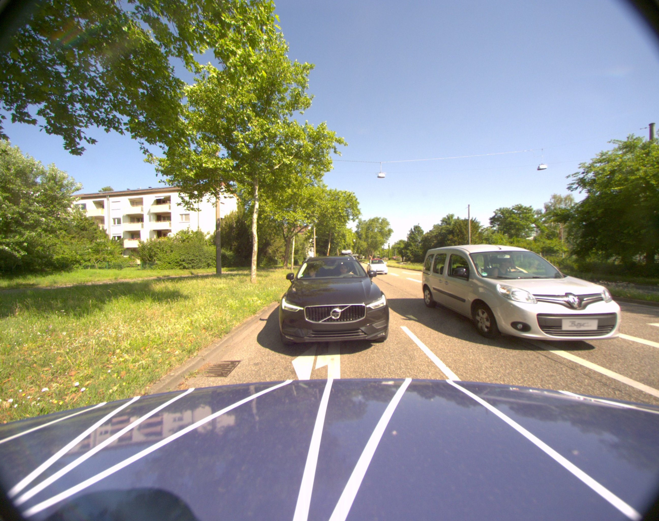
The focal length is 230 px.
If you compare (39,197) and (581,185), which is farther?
(581,185)

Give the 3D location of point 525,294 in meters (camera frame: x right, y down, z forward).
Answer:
(3.27, 0.53, 3.89)

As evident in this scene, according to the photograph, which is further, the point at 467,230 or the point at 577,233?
the point at 467,230

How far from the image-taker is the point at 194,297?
8946 mm

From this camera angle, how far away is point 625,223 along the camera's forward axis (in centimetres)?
1364

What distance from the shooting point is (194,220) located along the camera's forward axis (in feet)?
119

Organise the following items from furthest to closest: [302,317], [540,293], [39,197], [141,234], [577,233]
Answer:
1. [141,234]
2. [577,233]
3. [39,197]
4. [540,293]
5. [302,317]

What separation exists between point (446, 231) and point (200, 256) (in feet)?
155

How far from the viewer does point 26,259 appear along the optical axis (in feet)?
52.5

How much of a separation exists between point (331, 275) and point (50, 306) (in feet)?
30.6

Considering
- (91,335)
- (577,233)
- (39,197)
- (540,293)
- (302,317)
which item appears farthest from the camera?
(577,233)

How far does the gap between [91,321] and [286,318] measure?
554 centimetres

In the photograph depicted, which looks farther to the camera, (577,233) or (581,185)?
(577,233)

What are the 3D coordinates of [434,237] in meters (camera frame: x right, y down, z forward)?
(23.65, -5.79, 52.90)

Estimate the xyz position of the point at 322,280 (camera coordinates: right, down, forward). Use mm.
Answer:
(-253, 532, 6886)

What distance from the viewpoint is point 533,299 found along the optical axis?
3.65 m

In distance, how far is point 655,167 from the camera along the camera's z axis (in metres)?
12.5

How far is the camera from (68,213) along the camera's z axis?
15.6 metres

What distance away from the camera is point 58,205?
15349 mm

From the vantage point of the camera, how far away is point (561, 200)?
50.2 meters

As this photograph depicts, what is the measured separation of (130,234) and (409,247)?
2743 inches

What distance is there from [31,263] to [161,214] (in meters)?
22.7

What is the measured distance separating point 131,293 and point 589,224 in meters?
27.3
